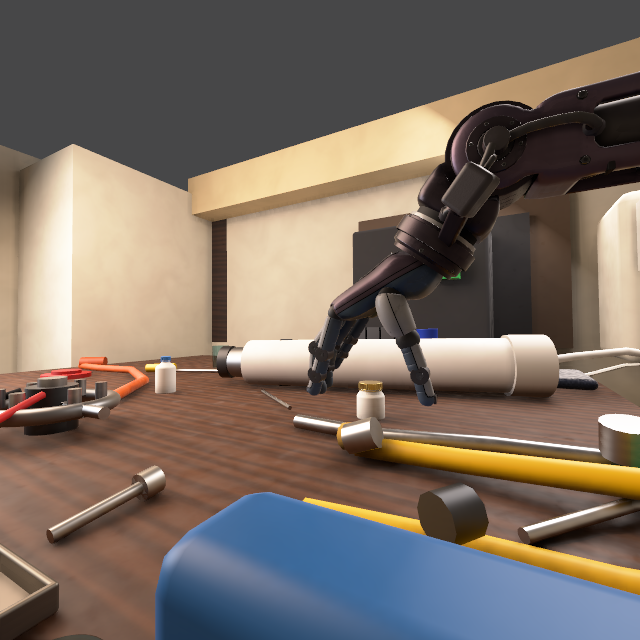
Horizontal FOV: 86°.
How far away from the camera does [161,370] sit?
1204 millimetres

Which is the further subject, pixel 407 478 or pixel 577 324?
pixel 577 324

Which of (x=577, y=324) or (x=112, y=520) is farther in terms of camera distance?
(x=577, y=324)

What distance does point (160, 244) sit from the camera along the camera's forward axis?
2.92 m

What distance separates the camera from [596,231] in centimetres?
196.2

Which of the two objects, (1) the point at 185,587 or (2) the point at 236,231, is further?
(2) the point at 236,231

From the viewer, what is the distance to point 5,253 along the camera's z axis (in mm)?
2637

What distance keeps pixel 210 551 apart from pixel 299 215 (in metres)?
2.93

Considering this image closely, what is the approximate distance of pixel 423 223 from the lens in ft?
0.82

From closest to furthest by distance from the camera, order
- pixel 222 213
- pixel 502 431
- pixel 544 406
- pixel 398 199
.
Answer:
pixel 502 431 < pixel 544 406 < pixel 398 199 < pixel 222 213

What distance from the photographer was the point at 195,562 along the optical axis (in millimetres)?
180

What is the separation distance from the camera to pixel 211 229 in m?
3.42

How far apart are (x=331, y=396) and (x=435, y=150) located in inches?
70.95

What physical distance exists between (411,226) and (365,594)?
0.22 meters

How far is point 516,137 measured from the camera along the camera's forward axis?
0.716 ft

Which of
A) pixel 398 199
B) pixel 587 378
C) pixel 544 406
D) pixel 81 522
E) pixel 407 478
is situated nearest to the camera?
pixel 81 522

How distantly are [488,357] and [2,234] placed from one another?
3425mm

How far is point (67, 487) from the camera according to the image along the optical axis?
496 millimetres

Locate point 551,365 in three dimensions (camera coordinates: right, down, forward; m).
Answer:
(0.687, 0.135, 1.017)

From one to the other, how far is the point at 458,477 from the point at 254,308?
2.78 metres

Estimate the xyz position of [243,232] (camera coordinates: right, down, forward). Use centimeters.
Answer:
(-72.0, -82.4, 322.9)

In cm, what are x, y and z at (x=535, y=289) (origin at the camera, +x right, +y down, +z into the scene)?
(128.2, -18.1, 204.0)

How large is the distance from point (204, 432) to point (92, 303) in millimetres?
2185
